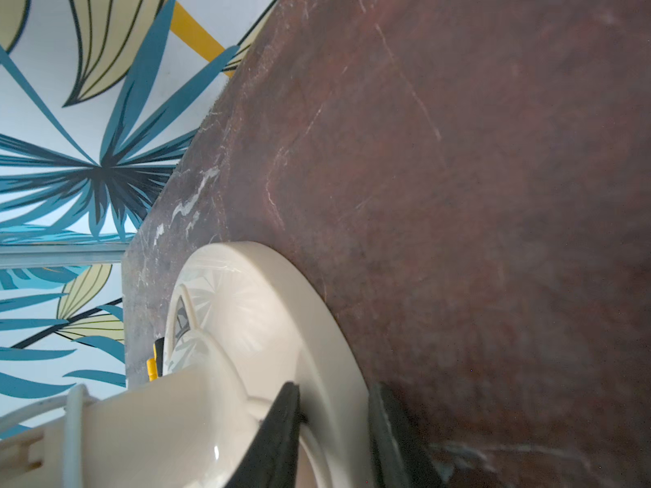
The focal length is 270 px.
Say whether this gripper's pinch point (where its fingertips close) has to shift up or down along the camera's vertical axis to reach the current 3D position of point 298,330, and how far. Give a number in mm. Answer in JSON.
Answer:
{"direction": "up", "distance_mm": 20}

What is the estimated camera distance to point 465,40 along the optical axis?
0.076m

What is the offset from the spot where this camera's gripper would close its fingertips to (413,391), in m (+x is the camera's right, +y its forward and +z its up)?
(0.025, -0.007, 0.005)

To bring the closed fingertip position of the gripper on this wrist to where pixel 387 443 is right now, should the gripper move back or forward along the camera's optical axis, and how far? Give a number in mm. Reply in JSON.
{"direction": "back", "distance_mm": 26}

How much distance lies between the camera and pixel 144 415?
0.384 feet

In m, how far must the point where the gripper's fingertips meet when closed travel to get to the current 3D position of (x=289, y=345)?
0.023

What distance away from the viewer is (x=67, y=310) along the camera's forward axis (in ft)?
1.679

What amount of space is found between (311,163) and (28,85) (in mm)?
237

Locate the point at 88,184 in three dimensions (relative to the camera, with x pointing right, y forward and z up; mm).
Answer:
(-285, 338, 67)

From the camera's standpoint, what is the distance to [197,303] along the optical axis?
166 millimetres

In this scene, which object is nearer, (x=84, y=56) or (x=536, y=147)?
(x=536, y=147)

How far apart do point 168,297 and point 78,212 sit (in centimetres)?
22.8

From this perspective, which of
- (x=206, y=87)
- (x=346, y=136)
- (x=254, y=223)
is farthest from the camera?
(x=206, y=87)

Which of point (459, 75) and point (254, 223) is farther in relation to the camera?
point (254, 223)

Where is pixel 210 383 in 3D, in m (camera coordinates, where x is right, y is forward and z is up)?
(-0.055, 0.134, -0.062)

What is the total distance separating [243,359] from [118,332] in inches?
22.64

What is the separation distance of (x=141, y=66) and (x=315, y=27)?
158 millimetres

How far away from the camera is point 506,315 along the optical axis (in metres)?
0.070

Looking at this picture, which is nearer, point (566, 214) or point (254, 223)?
point (566, 214)

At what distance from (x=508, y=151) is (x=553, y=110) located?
0.011 m

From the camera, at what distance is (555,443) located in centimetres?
6.3

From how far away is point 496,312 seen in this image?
2.81 inches

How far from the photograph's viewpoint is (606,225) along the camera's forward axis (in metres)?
0.056

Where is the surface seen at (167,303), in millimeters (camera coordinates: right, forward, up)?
(-167, 297, -59)

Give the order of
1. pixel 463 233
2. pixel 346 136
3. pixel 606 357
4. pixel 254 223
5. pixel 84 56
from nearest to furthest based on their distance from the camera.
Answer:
1. pixel 606 357
2. pixel 463 233
3. pixel 346 136
4. pixel 254 223
5. pixel 84 56

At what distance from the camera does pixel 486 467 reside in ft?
0.242

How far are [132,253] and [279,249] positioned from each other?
0.416m
